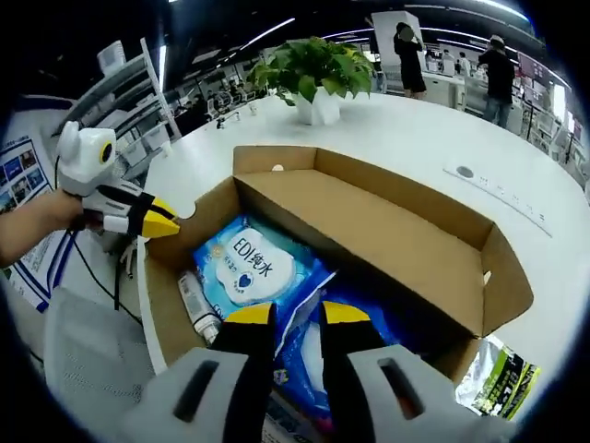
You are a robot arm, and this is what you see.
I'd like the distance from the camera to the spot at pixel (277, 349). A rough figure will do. approximately 116 millimetres
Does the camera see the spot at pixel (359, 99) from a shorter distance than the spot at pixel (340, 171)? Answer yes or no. no
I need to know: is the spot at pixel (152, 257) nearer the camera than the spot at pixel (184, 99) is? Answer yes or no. yes
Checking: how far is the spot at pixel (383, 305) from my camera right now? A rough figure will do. approximately 116 millimetres
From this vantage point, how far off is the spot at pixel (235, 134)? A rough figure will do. approximately 740 millimetres
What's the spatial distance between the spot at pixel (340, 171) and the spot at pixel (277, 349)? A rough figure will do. approximately 256 millimetres
